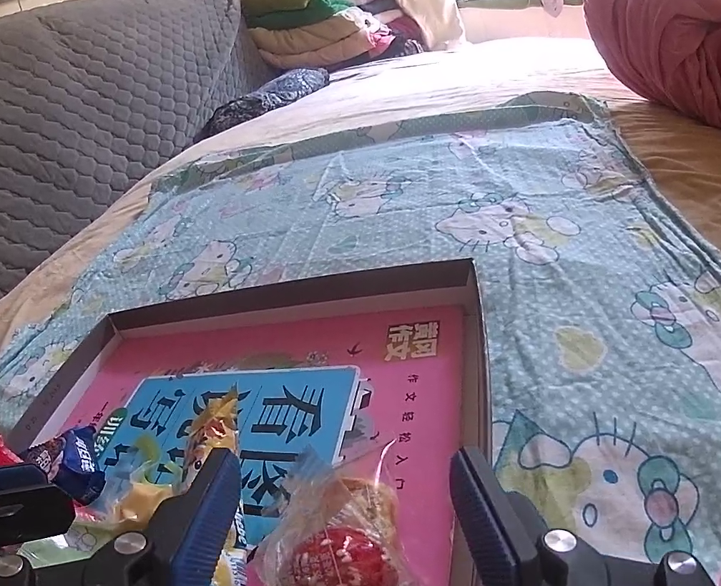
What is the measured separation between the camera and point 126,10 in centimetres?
95.1

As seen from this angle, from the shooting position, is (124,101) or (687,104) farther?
(124,101)

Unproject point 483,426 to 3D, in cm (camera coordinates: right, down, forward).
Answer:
(4.9, 5.1, 16.2)

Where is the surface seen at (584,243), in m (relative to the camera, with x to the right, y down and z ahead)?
(0.163, -0.040, 0.292)

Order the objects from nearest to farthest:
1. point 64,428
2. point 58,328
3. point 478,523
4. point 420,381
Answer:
1. point 478,523
2. point 420,381
3. point 64,428
4. point 58,328

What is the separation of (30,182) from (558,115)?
2.992ft

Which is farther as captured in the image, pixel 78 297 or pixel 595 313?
pixel 78 297

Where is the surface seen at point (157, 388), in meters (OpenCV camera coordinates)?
(-0.139, 0.063, 0.273)

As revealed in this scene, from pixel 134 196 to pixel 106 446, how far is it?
2.107 feet

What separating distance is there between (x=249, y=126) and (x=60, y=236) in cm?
51.1

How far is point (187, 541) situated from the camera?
0.07 meters

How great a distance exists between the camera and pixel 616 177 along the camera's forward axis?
36.3 cm

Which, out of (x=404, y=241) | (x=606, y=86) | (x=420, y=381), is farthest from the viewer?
(x=606, y=86)

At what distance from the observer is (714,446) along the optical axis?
0.14 metres

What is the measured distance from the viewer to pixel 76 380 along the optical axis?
28.8 cm

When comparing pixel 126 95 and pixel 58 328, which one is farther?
pixel 126 95

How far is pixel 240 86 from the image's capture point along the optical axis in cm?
141.5

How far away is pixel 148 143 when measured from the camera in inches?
38.34

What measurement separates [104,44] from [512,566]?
1.27m

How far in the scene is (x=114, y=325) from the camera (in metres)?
0.33

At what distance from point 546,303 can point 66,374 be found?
0.35 meters

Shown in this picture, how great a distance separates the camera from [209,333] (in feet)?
1.02

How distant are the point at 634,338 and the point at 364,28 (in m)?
1.76
